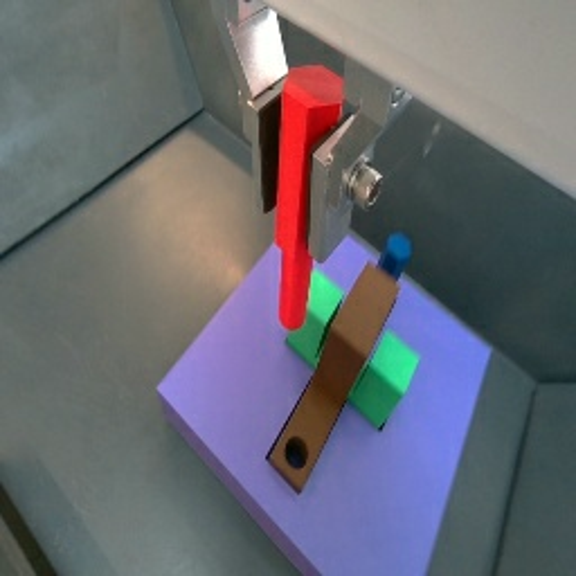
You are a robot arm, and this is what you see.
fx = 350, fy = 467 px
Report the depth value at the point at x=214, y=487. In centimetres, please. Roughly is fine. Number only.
31
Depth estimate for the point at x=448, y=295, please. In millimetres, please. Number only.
433
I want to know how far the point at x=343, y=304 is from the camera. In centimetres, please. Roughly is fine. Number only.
26
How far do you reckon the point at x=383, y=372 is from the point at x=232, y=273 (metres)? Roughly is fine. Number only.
0.21
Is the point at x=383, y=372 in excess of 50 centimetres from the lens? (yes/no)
No
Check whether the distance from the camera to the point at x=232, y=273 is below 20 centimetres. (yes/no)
No
